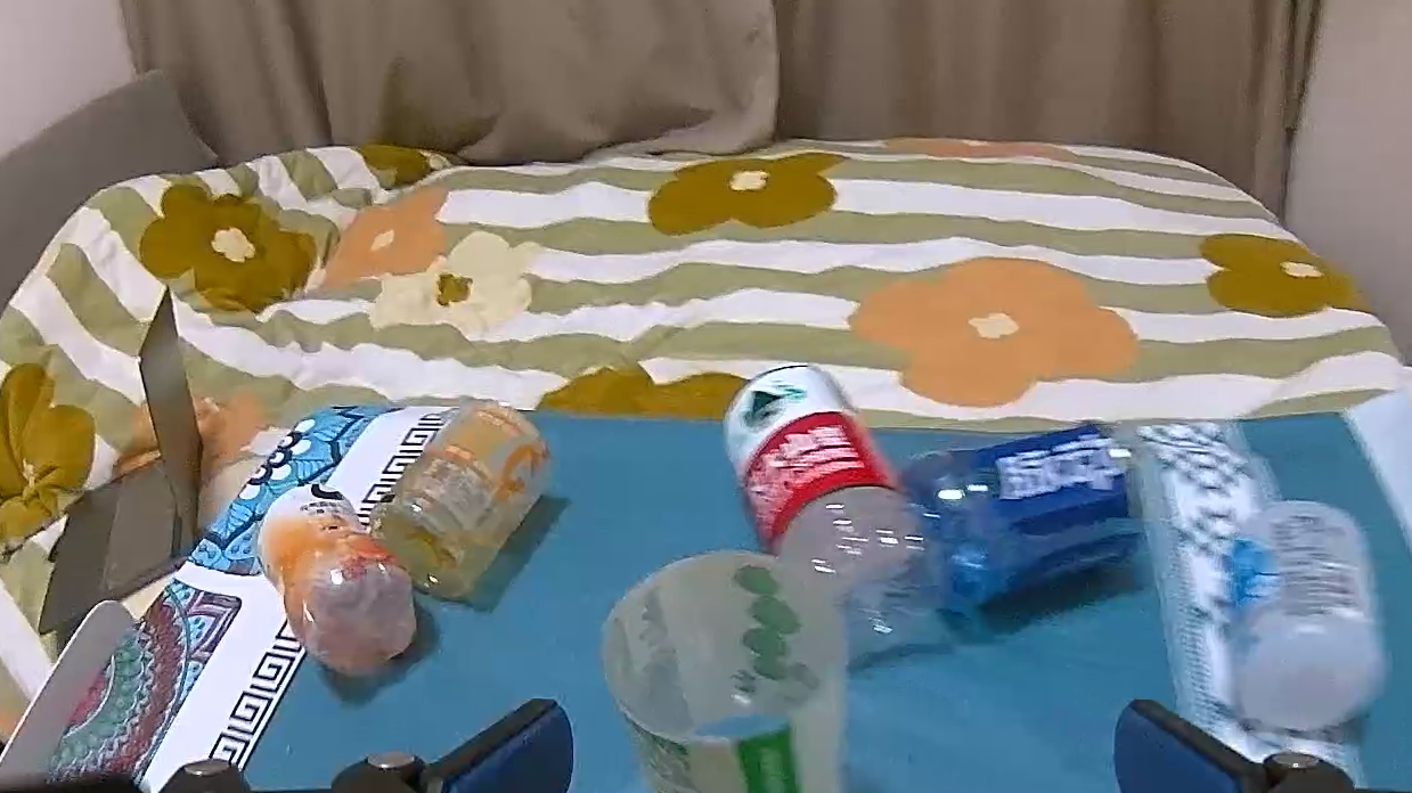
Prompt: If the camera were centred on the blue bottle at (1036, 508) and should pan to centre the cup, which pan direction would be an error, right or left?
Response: right

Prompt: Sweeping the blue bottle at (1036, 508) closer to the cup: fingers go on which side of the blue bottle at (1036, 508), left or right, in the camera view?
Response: right

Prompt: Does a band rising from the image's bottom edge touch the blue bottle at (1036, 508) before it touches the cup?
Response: no

